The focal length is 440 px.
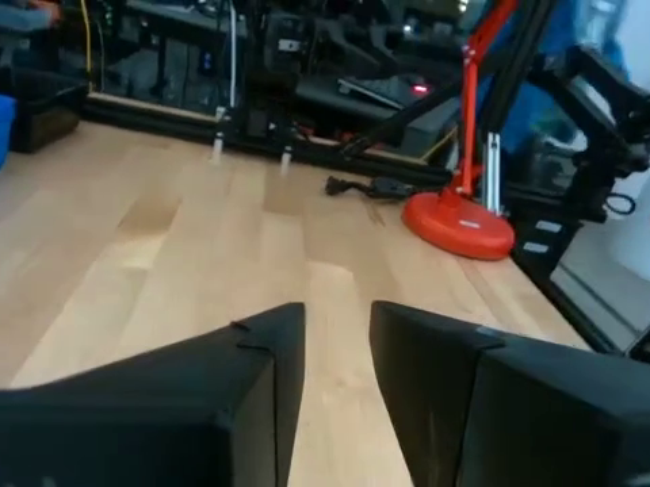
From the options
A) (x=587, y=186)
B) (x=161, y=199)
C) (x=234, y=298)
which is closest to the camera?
(x=234, y=298)

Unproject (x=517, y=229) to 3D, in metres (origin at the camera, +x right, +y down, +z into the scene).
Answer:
(0.317, -0.023, 0.745)

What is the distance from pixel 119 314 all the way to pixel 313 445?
169 millimetres

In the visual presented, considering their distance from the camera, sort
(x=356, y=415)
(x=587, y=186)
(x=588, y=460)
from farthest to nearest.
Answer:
(x=587, y=186), (x=356, y=415), (x=588, y=460)

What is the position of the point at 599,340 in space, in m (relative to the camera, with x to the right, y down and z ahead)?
(0.252, 0.089, 0.418)

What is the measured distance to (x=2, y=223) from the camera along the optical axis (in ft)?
1.213

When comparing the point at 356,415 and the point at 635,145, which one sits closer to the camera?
the point at 356,415

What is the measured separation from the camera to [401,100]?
93.2 centimetres

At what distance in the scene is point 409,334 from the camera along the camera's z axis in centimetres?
8.4

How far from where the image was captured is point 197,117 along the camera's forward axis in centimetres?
70.5

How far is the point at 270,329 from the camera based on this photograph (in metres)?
0.073

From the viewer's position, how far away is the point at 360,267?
1.499 ft

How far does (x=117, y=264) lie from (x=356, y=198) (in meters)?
0.346

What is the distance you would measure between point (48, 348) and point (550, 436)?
304 mm

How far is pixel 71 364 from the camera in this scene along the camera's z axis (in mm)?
263

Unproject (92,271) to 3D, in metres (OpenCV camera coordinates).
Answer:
(-0.191, 0.023, 0.345)

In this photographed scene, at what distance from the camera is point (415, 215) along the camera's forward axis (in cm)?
55.8

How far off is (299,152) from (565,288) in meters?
0.403

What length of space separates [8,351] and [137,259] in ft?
0.432

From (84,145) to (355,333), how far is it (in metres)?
0.444

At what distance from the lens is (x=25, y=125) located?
1.567 feet

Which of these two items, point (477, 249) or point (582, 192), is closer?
point (477, 249)

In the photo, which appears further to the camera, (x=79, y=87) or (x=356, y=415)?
(x=79, y=87)
